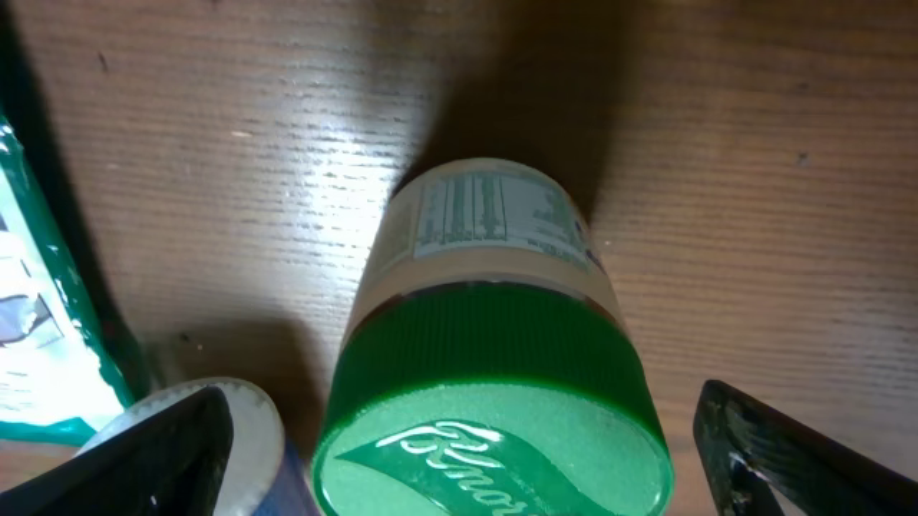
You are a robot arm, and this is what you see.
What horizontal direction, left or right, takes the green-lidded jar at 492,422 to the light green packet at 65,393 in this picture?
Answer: left
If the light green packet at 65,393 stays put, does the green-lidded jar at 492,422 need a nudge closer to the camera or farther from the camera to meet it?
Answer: farther
